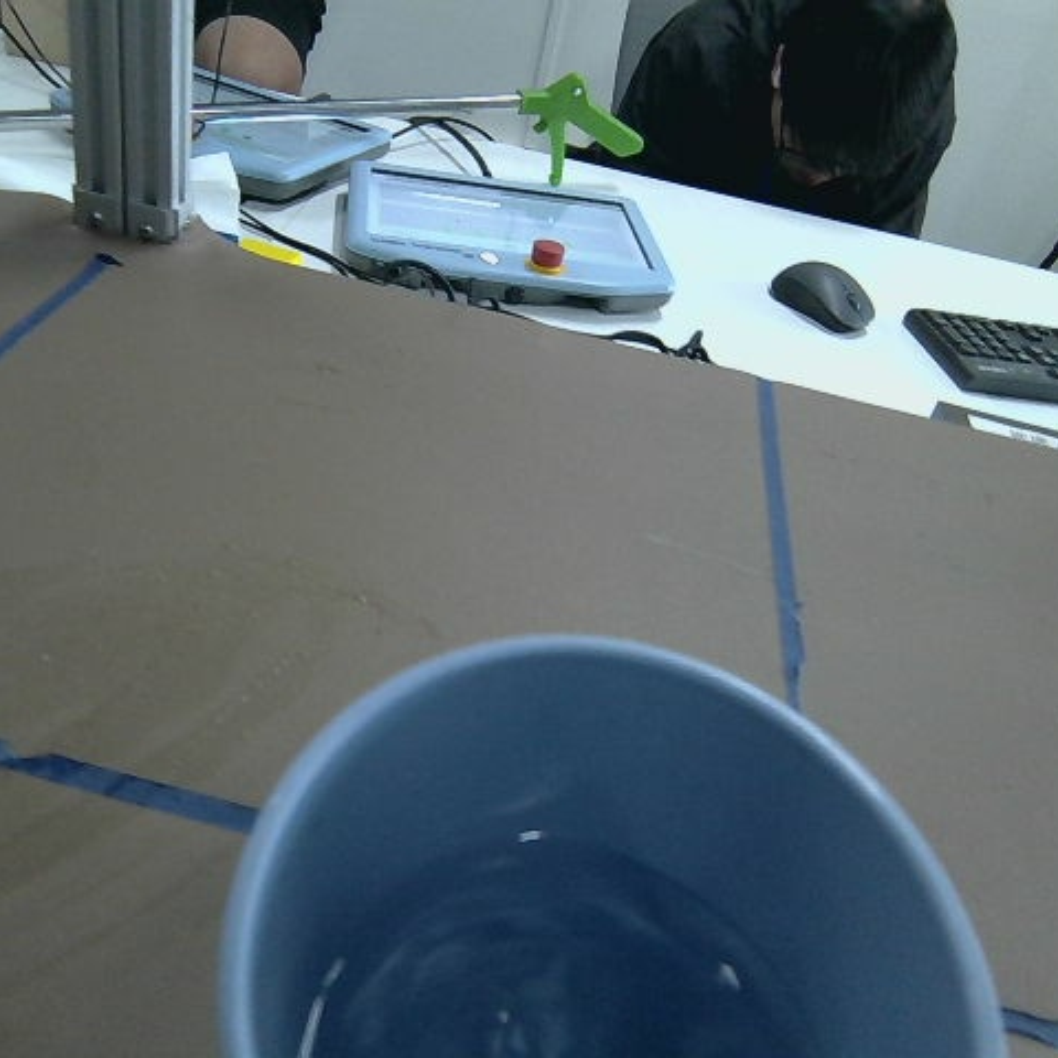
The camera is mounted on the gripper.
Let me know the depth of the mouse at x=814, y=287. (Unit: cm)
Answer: 97.3
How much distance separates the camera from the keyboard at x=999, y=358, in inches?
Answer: 36.8
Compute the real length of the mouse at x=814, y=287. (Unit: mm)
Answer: 94
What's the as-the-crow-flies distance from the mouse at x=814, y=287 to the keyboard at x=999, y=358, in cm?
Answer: 17.7
